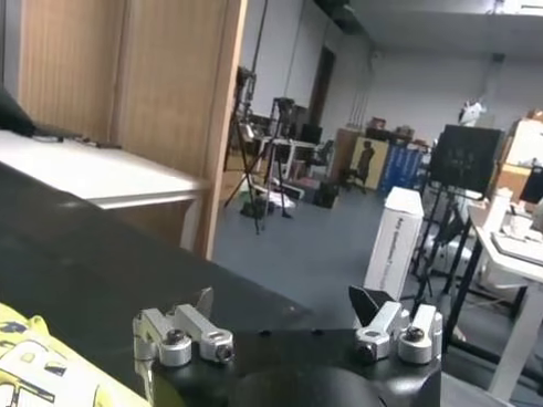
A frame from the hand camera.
Tell me if point [254, 206] is nearer to the camera than 2 m. Write 1 for yes and 0 for no. 0
From the camera, how far is point [37, 389]? Report lengths in metres. A rough figure will do. Digits only. 0.3
Find the difference in distance from the camera, point [408, 293] versus point [137, 305]. Report lengths in metres. A rough figure will do. Digits only. 2.4
Is point [510, 96] further back in the scene than point [127, 126]? Write 1 for yes and 0 for no. 1
Tell me the distance from the camera to point [291, 70]. Report lengths in metres. A rough figure will do. Digits only. 6.6
How far is point [37, 389] from point [510, 96]? Report lengths in metres. A rough figure will do. Digits only. 8.1
How far is point [291, 70] from point [254, 206]? Report lengths in metres. A rough figure will do. Digits only. 3.8
